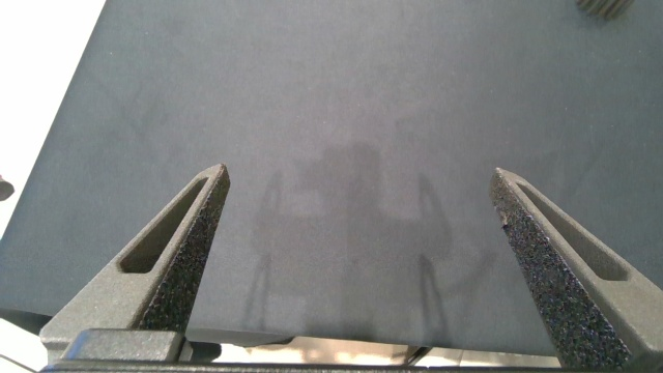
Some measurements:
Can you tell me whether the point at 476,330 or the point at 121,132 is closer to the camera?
The point at 476,330 is the nearer one.
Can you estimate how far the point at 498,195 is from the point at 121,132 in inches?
Around 10.5 inches, point to point.
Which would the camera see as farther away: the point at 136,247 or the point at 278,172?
The point at 278,172 is the farther one.
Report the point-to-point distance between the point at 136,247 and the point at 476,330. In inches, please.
Roughly 7.8 inches.
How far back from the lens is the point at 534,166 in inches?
Roughly 9.7 inches from the viewpoint.
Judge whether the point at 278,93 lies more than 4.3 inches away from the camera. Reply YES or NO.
YES
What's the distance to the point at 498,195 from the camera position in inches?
About 4.7 inches.
